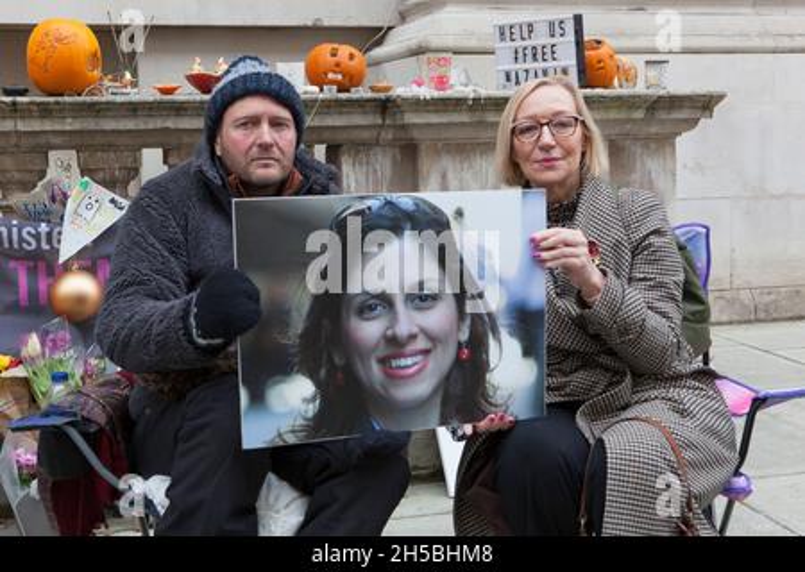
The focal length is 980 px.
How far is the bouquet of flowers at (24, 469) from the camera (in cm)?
319.3
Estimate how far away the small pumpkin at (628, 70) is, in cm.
531.2
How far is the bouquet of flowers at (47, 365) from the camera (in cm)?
354.5
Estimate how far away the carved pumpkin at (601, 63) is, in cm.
486.7
